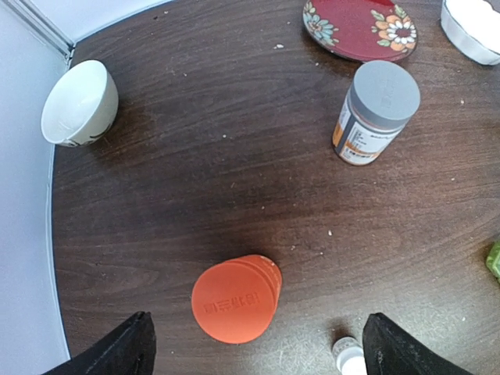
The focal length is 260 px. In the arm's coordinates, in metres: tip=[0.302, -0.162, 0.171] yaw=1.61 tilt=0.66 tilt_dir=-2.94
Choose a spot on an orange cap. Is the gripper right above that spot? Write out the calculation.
Orange cap: at (237, 292)
Going straight down, the gripper lands at: (271, 306)
Offset right in the picture: about -0.020 m
Offset up in the picture: about 0.008 m
Picture right, in the arm's axes = (cos(yaw), sin(yaw)) = (cos(1.61), sin(1.61)) = (-0.039, 0.999)
Picture up, in the arm's axes = (-sin(yaw), cos(yaw)) = (-0.999, -0.039)
Move = offset right * picture right + offset up * picture up = -0.020 * (-0.039, 0.999) + 0.008 * (-0.999, -0.039) = (-0.007, -0.020) m
New position = tip + move = (0.302, -0.162) + (-0.007, -0.020) = (0.295, -0.182) m
Length of the move = sqrt((-0.007)^2 + (-0.020)^2) = 0.021 m
Lined up (within 0.02 m)? 0.021 >= 0.02, so no
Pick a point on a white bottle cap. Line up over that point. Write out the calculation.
White bottle cap: at (348, 351)
Going straight down, the gripper lands at: (271, 306)
Offset right in the picture: about 0.064 m
Offset up in the picture: about -0.059 m
Picture right, in the arm's axes = (cos(yaw), sin(yaw)) = (cos(1.61), sin(1.61)) = (-0.039, 0.999)
Picture up, in the arm's axes = (-sin(yaw), cos(yaw)) = (-0.999, -0.039)
Move = offset right * picture right + offset up * picture up = 0.064 * (-0.039, 0.999) + (-0.059) * (-0.999, -0.039) = (0.056, 0.066) m
New position = tip + move = (0.302, -0.162) + (0.056, 0.066) = (0.358, -0.096) m
Length of the move = sqrt(0.056^2 + 0.066^2) = 0.087 m
Lined up before the move (within 0.02 m)? 0.087 >= 0.02, so no
